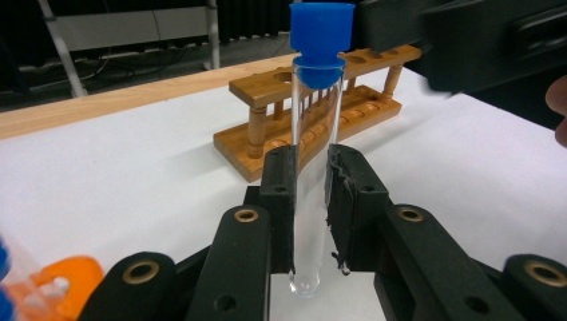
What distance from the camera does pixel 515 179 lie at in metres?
0.305

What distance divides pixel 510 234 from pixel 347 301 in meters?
0.165

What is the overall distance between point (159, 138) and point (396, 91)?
345 mm

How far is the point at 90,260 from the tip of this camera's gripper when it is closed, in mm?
122

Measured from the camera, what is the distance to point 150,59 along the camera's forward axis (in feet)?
6.371

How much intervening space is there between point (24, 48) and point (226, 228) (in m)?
2.201

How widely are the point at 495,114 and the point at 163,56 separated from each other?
2054 mm

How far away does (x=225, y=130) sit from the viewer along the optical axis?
11.85 inches

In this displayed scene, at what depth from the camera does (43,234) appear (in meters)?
0.207

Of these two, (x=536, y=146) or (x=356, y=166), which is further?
(x=536, y=146)

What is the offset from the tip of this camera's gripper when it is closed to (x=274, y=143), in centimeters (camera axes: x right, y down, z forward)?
(-1.8, -2.5, 17.9)

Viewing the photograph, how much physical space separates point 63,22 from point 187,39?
0.914 metres

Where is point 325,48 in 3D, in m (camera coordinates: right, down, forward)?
(0.009, -0.025, 0.064)

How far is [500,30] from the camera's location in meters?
0.070

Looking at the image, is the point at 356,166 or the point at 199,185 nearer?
the point at 356,166

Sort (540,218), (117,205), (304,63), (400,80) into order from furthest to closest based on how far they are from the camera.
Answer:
(400,80), (540,218), (117,205), (304,63)

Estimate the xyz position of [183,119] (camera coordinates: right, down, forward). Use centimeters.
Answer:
(-11.5, -4.8, 33.4)

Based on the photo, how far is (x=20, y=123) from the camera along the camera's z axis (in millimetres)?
335

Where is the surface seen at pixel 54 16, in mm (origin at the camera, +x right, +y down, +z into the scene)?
(-986, -621, 1239)

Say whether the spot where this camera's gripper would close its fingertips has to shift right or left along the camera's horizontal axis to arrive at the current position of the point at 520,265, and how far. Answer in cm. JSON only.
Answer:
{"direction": "right", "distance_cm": 3.7}

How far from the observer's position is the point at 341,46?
0.213 ft

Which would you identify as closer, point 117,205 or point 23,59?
point 117,205

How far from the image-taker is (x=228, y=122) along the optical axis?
340 millimetres

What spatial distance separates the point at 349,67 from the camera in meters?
0.277

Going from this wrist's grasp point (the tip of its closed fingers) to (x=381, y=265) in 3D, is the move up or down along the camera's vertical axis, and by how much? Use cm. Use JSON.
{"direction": "down", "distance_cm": 2.0}

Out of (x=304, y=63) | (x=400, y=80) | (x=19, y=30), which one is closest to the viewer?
(x=304, y=63)

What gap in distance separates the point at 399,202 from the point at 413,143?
0.352 feet
